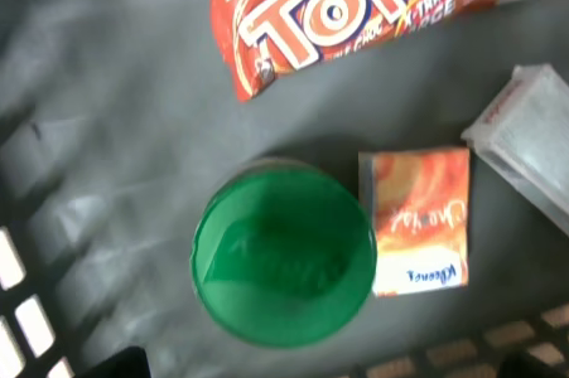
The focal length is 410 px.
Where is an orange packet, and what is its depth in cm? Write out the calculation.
Location: (414, 182)
Edge pixels: (414, 153), (414, 291)
Apparent size = 291 - 153 = 138 px
Actual size: about 7.3 cm
Depth = focal length * actual size / apparent size = 410 * 7.3 / 138 = 21.7 cm
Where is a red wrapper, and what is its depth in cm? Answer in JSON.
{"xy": [280, 35], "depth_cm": 18.9}
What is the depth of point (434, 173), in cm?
21.1
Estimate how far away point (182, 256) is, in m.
0.223
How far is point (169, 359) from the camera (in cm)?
23.4
